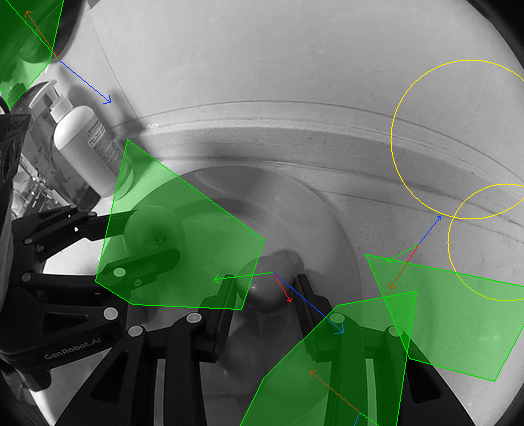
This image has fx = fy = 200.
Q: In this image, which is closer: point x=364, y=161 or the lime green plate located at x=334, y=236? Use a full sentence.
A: Of point x=364, y=161 and the lime green plate located at x=334, y=236, the lower depth value goes to the lime green plate located at x=334, y=236.
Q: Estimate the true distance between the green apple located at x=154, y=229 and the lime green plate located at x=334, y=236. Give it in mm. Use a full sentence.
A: As the crow flies, the green apple located at x=154, y=229 to the lime green plate located at x=334, y=236 is 122mm.
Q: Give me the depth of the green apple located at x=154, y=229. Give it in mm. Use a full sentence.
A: From where the picture was taken, the green apple located at x=154, y=229 is about 123mm away.
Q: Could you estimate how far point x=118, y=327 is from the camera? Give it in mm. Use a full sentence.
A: Point x=118, y=327 sits 62mm from the camera.
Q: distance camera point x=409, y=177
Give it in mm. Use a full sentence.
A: Judging by eye, point x=409, y=177 is 159mm from the camera.
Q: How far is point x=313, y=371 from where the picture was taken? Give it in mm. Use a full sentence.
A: In this image, the depth of point x=313, y=371 is roughly 93mm.
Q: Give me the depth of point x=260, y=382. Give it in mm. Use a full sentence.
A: Point x=260, y=382 has a depth from the camera of 88mm.
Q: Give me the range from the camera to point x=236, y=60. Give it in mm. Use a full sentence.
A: From the viewpoint of this photo, point x=236, y=60 is 123mm away.
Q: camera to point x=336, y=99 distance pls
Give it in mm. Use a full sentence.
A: Along the camera's viewing axis, point x=336, y=99 is 136mm out.
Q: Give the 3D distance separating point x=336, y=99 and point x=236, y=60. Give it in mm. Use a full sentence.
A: The distance from point x=336, y=99 to point x=236, y=60 is 89mm.
